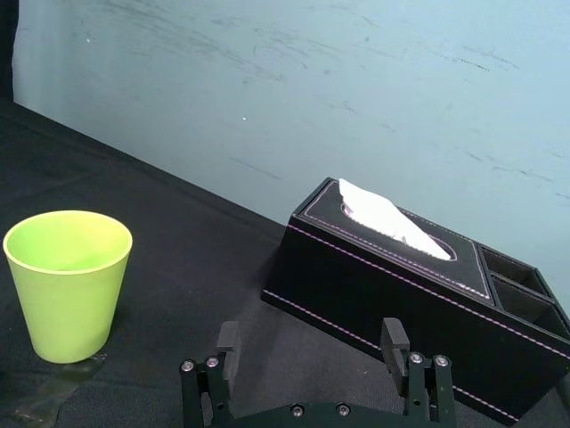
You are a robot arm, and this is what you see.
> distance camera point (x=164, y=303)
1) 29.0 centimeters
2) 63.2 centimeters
1)
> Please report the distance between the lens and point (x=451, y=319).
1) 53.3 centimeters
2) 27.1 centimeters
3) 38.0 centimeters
2)
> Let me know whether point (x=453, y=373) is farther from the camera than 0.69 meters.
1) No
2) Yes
1)
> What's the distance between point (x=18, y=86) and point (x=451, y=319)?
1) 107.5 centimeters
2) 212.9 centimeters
1)
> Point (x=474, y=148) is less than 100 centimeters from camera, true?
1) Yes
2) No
1)
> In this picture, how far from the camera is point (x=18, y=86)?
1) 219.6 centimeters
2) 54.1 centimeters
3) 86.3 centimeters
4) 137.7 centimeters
3)
